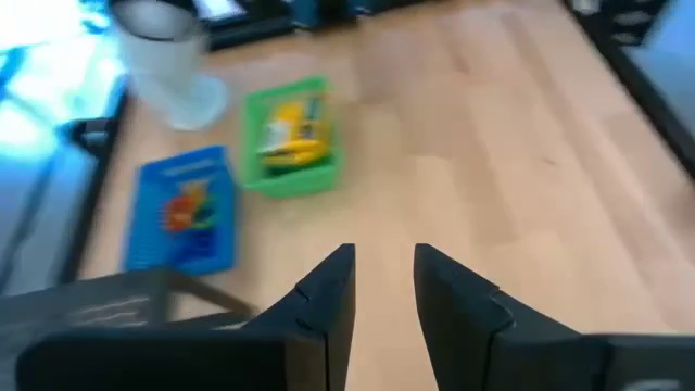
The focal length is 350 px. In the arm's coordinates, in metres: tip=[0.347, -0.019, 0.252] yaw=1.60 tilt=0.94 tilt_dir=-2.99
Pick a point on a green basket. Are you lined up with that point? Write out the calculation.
Green basket: at (289, 178)
Going straight down, the gripper lands at: (411, 370)
Gap right in the picture ≈ -0.114 m
Gap up in the picture ≈ 0.188 m
Picture right, in the arm's axes = (cos(yaw), sin(yaw)) = (cos(1.60), sin(1.60)) = (-0.029, 1.000)
Picture up, in the arm's axes = (-sin(yaw), cos(yaw)) = (-1.000, -0.029)
Move = gap right · picture right + gap up · picture up = -0.114 · (-0.029, 1.000) + 0.188 · (-1.000, -0.029) = (-0.185, -0.119) m
Goal = tip + move = (0.347, -0.019) + (-0.185, -0.119) = (0.162, -0.138) m
Length of the move = √((-0.185)² + (-0.119)²) = 0.220 m
Lined up (within 0.02 m)? 0.220 ≥ 0.02, so no
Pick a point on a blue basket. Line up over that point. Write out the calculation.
Blue basket: at (185, 244)
Going straight down, the gripper lands at: (411, 370)
Gap right in the picture ≈ -0.251 m
Gap up in the picture ≈ 0.138 m
Picture right, in the arm's axes = (cos(yaw), sin(yaw)) = (cos(1.60), sin(1.60)) = (-0.029, 1.000)
Picture up, in the arm's axes = (-sin(yaw), cos(yaw)) = (-1.000, -0.029)
Move = gap right · picture right + gap up · picture up = -0.251 · (-0.029, 1.000) + 0.138 · (-1.000, -0.029) = (-0.131, -0.255) m
Goal = tip + move = (0.347, -0.019) + (-0.131, -0.255) = (0.216, -0.274) m
Length of the move = √((-0.131)² + (-0.255)²) = 0.287 m
Lined up to begin with (within 0.02 m)? 0.287 ≥ 0.02, so no
